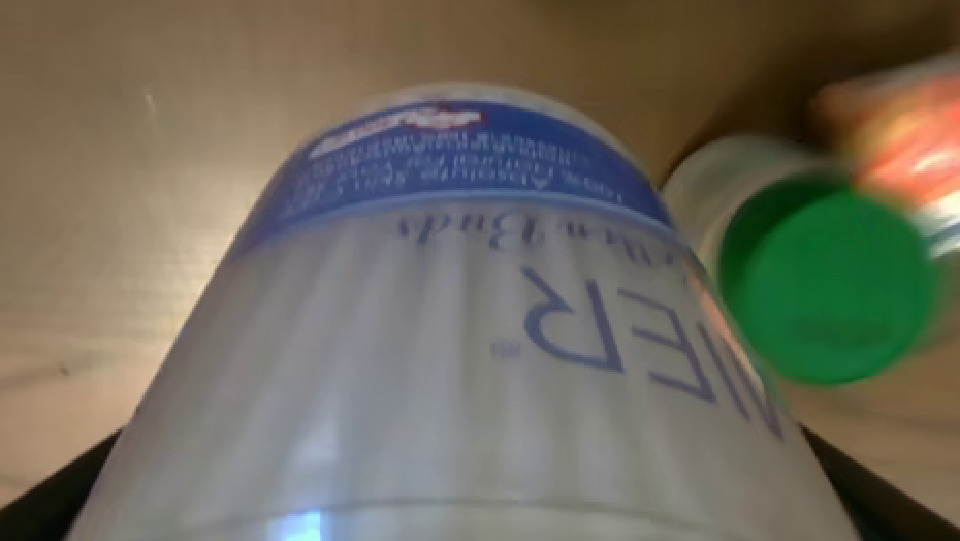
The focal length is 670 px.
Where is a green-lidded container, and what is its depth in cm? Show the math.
Position in the image: (830, 277)
Endpoints: (768, 186), (888, 366)
Span in pixels = √((888 - 768)² + (366 - 186)²) = 216 px
True span ≈ 6.6 cm
Distance = focal length × true span / span in pixels = 670 × 6.6 / 216 = 20.5 cm
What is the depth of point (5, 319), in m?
0.293
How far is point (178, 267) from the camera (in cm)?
28.8
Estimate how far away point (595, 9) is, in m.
0.263
